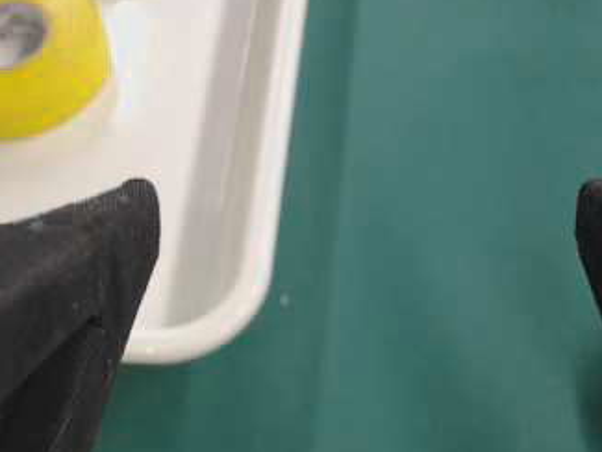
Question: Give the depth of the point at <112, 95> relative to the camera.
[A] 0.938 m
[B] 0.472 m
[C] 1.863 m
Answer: [B]

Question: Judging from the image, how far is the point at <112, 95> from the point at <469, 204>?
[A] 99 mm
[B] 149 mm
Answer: [B]

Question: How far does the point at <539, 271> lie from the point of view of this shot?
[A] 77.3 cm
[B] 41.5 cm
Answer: [B]

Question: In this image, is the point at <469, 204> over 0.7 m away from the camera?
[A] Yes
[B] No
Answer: [B]

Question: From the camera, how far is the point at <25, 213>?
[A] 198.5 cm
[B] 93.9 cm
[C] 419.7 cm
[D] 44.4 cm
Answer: [D]

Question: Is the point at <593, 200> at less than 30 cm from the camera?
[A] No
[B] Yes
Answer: [B]

